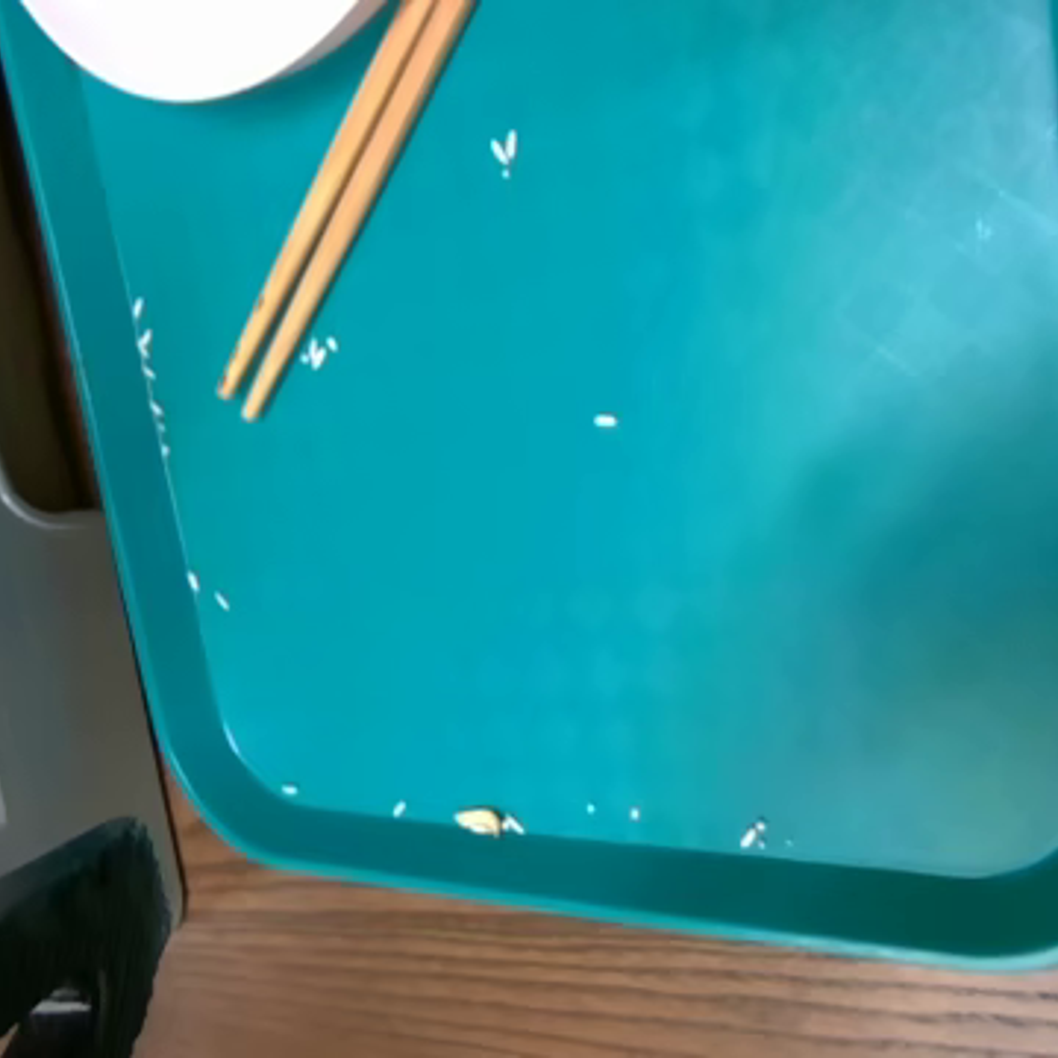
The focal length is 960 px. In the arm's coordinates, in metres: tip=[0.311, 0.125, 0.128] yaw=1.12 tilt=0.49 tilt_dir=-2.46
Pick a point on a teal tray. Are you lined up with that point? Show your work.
Teal tray: pixel (789, 606)
Where the gripper would land: (877, 561)
Offset right in the picture ≈ -0.019 m
Offset up in the picture ≈ -0.013 m
Picture right, in the arm's axes = (cos(yaw), sin(yaw)) = (cos(1.12), sin(1.12)) = (0.436, 0.900)
Picture up, in the arm's axes = (-sin(yaw), cos(yaw)) = (-0.900, 0.436)
Move = offset right * picture right + offset up * picture up = -0.019 * (0.436, 0.900) + (-0.013) * (-0.900, 0.436) = (0.003, -0.023) m
New position = tip + move = (0.311, 0.125) + (0.003, -0.023) = (0.314, 0.102) m
Distance to move = sqrt(0.003^2 + (-0.023)^2) = 0.023 m
Lined up (within 0.02 m)? 0.023 >= 0.02, so no
